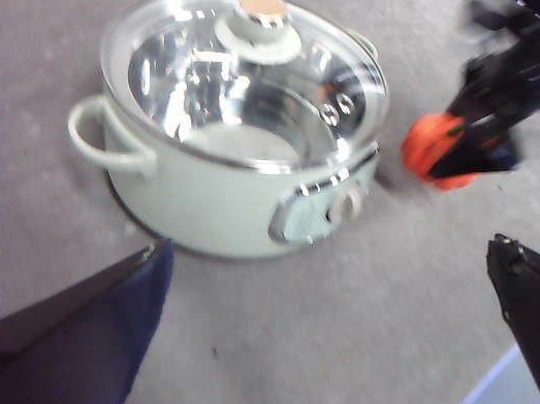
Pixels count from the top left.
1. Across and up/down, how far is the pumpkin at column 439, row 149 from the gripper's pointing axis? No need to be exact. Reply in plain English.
Go 0.10 m to the right and 0.08 m down.
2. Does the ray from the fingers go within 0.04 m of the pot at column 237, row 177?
No.
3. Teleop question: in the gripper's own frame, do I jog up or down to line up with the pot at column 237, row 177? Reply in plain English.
To aim directly at the pot at column 237, row 177, the end effector must shift, in its own frame, down.
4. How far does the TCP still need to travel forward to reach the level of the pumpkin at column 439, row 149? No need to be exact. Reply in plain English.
0.32 m in the pointing direction.
